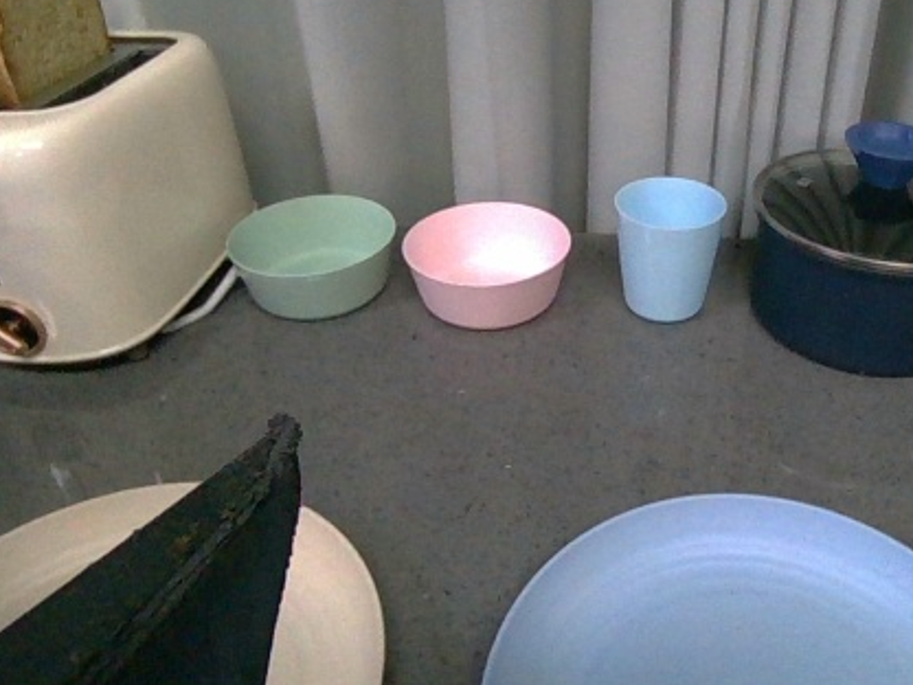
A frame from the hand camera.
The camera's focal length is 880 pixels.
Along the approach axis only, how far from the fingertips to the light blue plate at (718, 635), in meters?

0.18m.

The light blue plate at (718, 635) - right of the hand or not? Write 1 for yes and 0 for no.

1

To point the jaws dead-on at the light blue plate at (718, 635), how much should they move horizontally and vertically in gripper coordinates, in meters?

0.05m to the right; 0.27m down.

